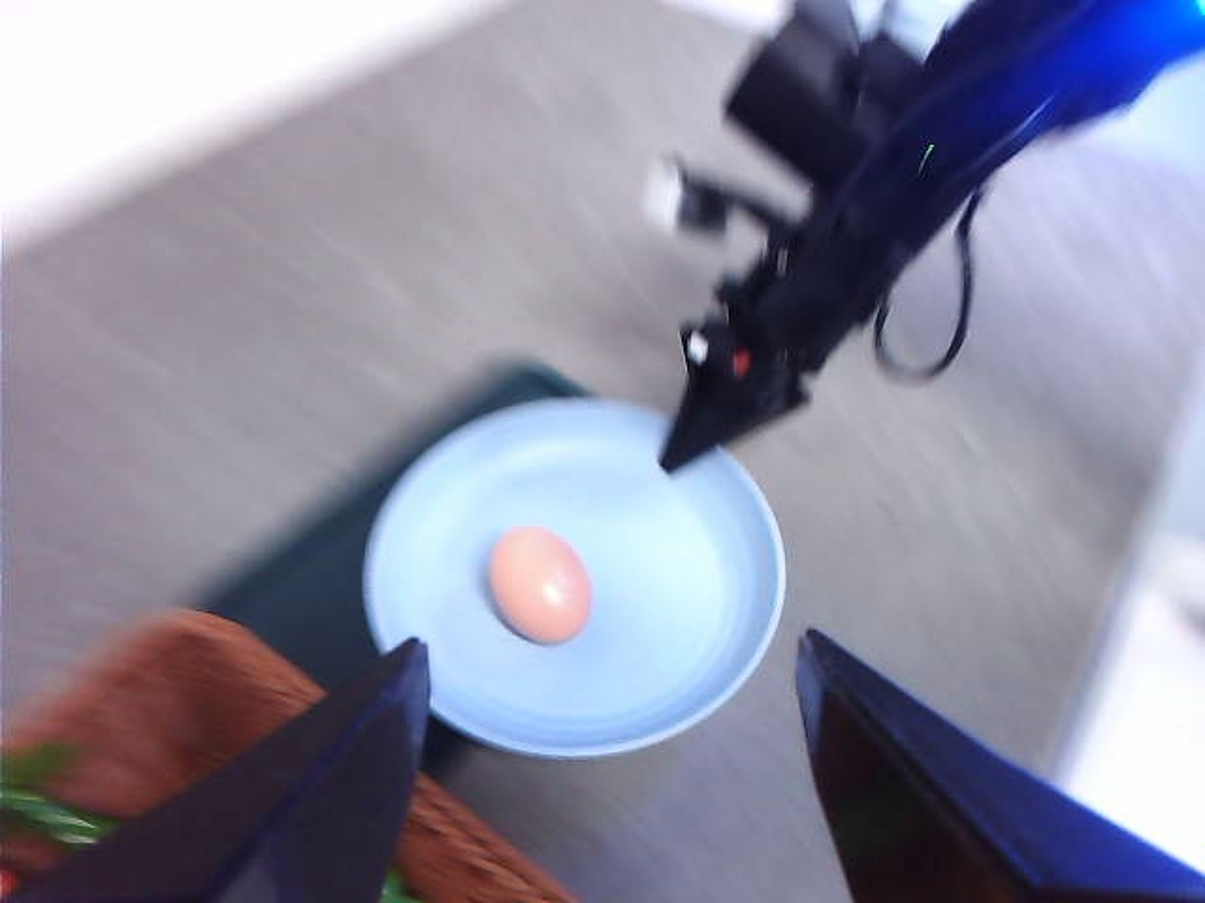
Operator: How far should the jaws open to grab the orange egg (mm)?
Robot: It's about 47 millimetres across.
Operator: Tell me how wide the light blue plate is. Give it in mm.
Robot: About 199 millimetres.
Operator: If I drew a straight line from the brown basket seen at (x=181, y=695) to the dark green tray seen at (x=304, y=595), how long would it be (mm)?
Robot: Around 83 millimetres.
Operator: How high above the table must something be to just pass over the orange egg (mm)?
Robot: It reaches 73 millimetres.
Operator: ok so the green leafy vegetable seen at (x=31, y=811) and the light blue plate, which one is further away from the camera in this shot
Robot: The light blue plate sits farther back.
